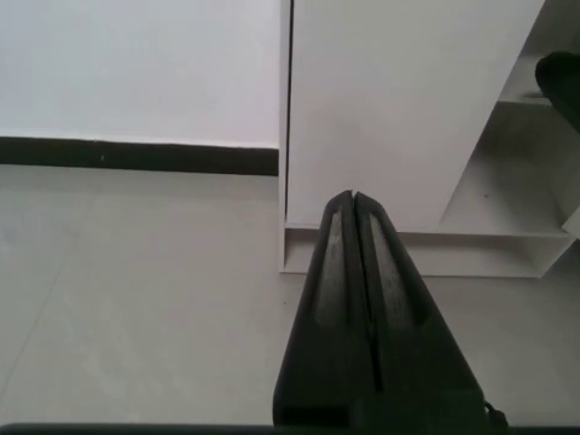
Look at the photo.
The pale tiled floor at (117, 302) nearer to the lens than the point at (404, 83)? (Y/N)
N
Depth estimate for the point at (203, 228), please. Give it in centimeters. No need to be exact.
Its depth is about 78 centimeters.
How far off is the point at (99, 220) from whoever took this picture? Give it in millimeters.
Looks like 789 millimeters.
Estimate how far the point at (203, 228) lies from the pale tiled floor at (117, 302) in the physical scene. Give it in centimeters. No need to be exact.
Approximately 20 centimeters.
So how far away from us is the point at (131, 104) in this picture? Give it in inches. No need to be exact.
Maybe 30 inches.
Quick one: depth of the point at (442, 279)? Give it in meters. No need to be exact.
0.74 meters or so.
